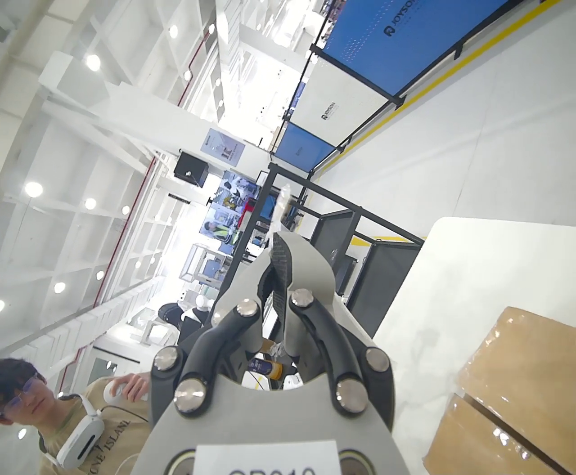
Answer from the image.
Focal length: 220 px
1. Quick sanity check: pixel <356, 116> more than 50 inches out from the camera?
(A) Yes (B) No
(A)
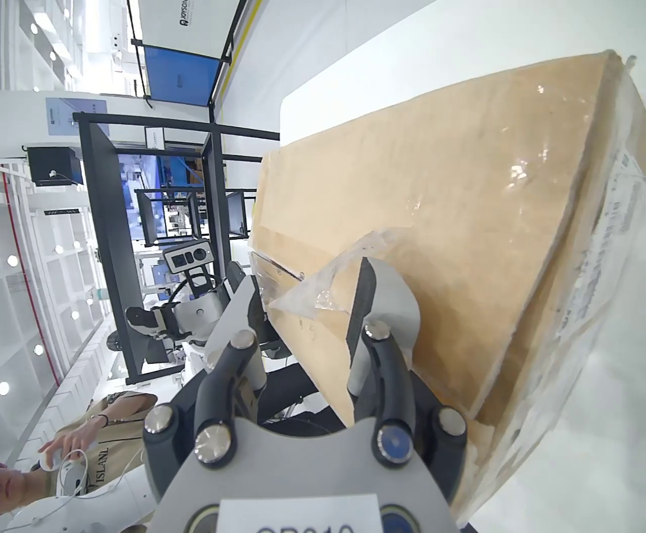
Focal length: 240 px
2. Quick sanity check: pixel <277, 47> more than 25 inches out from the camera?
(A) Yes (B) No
(A)
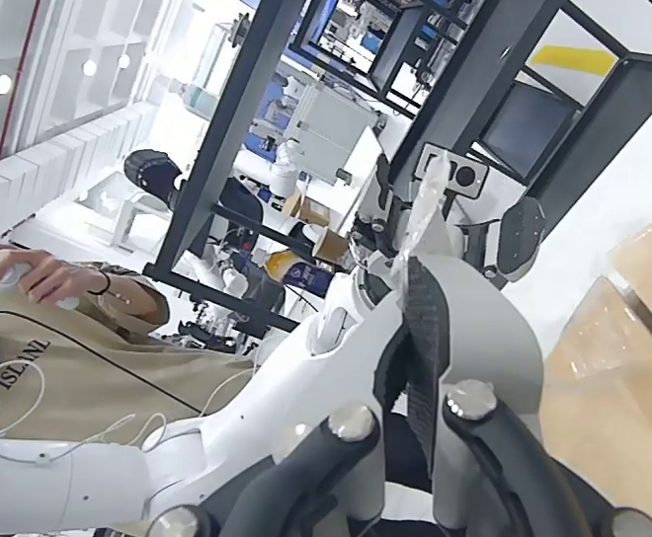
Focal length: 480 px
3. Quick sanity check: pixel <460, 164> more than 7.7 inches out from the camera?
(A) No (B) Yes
(B)
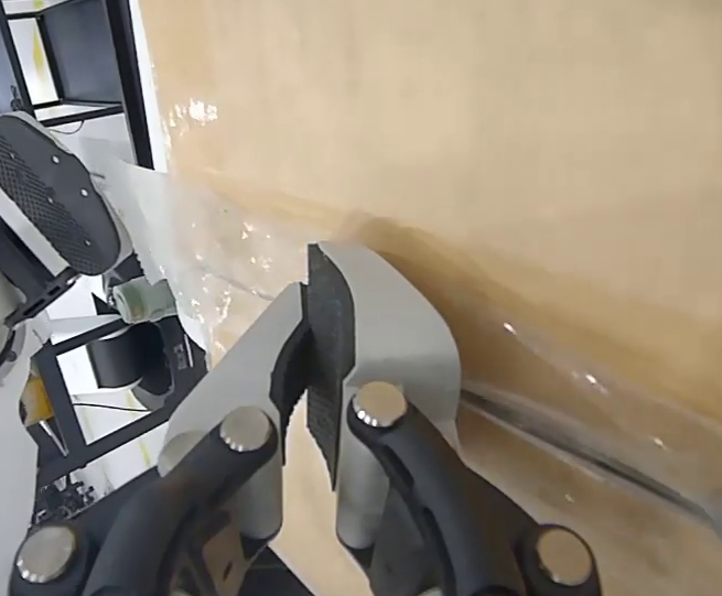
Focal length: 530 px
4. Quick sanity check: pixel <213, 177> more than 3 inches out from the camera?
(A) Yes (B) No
(A)
